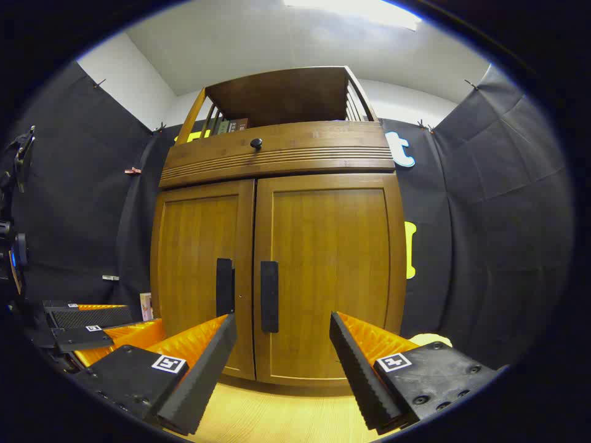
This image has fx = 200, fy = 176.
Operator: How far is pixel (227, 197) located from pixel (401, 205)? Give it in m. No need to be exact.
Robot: 0.34 m
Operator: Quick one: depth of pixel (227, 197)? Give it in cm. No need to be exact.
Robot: 39 cm
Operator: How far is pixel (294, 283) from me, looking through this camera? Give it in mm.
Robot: 334 mm
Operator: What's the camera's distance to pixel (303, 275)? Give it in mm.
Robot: 334 mm
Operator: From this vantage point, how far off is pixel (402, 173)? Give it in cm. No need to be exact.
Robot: 95 cm
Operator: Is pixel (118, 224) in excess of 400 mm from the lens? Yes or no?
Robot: Yes
